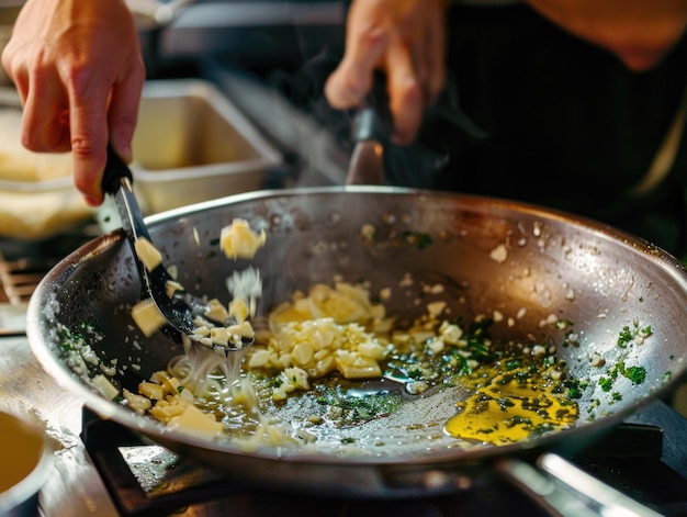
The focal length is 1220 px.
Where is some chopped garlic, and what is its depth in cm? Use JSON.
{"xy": [240, 239], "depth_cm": 65.4}
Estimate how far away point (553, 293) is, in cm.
65.7
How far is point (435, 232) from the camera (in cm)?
69.7
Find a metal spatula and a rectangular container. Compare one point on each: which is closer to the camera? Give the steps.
Metal spatula: at (156, 277), depth ≈ 61.6 cm
Rectangular container: at (195, 147), depth ≈ 106.4 cm
Depths: 61.6 < 106.4
Closer: metal spatula
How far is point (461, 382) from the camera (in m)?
0.617
